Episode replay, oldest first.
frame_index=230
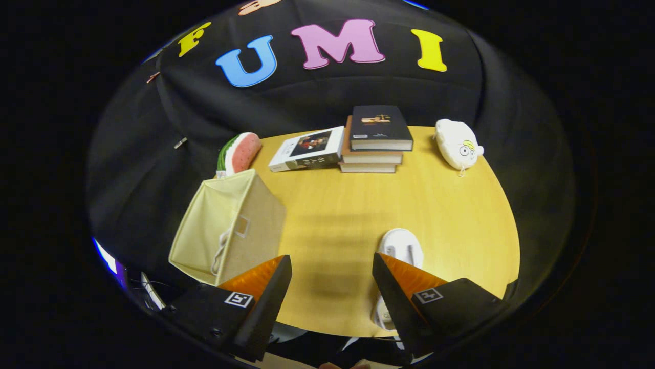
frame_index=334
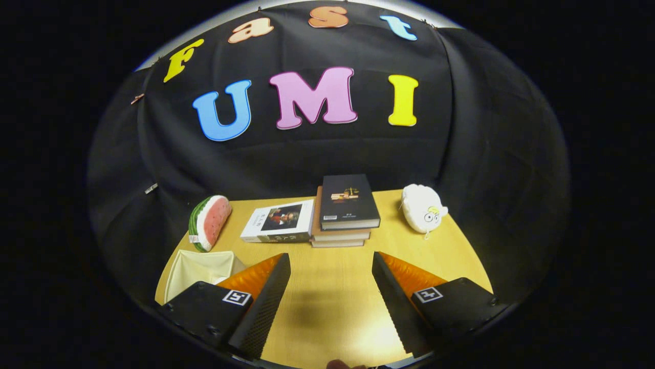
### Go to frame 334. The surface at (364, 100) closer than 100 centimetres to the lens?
Yes.

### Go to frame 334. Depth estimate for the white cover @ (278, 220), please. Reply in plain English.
54.8 centimetres from the camera.

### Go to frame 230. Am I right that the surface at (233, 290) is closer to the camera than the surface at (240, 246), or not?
Yes.

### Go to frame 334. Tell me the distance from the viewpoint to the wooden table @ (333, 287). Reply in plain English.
The camera is 37.4 centimetres from the wooden table @ (333, 287).

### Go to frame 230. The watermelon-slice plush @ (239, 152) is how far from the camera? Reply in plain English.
Depth: 57.1 centimetres.

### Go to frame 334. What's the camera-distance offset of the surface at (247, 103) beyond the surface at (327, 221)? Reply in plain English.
The surface at (247, 103) is 13.5 centimetres farther back.

